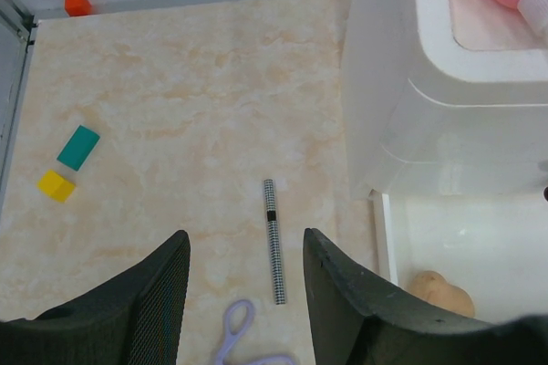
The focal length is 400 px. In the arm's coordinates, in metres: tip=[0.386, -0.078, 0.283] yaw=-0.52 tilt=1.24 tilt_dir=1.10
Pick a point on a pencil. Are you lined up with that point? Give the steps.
Pencil: pixel (273, 240)
Going straight down, the gripper lands at: (277, 299)
Offset right in the image ≈ -0.003 m
Offset up in the image ≈ 0.059 m
Image right, in the arm's axes = (cos(yaw), sin(yaw)) = (cos(-0.52), sin(-0.52)) = (0.868, -0.497)
Image up, in the arm's axes = (-sin(yaw), cos(yaw)) = (0.497, 0.868)
Move = offset right · image right + offset up · image up = -0.003 · (0.868, -0.497) + 0.059 · (0.497, 0.868) = (0.027, 0.053) m
New position = tip + move = (0.386, -0.078) + (0.027, 0.053) = (0.413, -0.025) m
Length of the move = √(0.027² + 0.053²) = 0.059 m
Lined up (within 0.02 m)? 0.059 ≥ 0.02, so no
